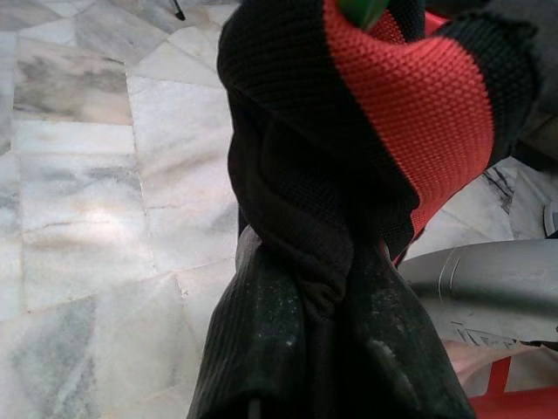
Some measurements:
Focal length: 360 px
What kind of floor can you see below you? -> It's a pale stone floor that looks like marble, laid in slabs of different shapes with grey veining.
How far is the fabric @ (305,217) from me, looking through this camera? Tell me briefly. -> Estimated at 2.5 in.
Is the spot at pixel (147,104) nearer to the camera than the spot at pixel (183,352), or the other way round? Tell me briefly. -> The spot at pixel (183,352).
In three-dimensional space, how far apart are the fabric @ (305,217) and the spot at pixel (11,82)? Tell me briefly. -> 51.6 in or so.
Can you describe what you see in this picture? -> My dark gripper jaws are at the bottom, holding a bunched-up piece of black and red fabric above a pale stone floor, with a grey cylindrical object off to the right.
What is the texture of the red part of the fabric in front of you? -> It has a bumpy, knitted or woven texture.
In this picture, how far from the camera is the spot at pixel (59,64)? Answer in a sentence. -> I'd say 43.7 in.
